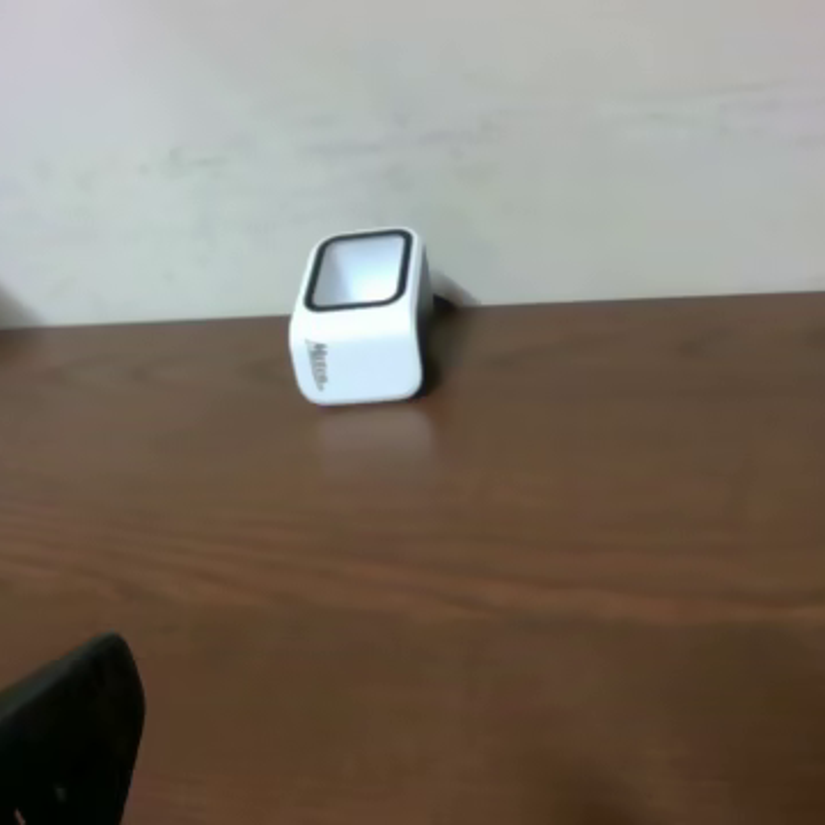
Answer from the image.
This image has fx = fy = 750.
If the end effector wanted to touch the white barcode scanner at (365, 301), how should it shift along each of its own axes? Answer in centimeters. The hand-frame displacement from the fingertips to the white barcode scanner at (365, 301) is 8.9 cm to the left, 7.0 cm down and 41.4 cm forward.
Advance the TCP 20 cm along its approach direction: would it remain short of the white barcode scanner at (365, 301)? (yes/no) yes
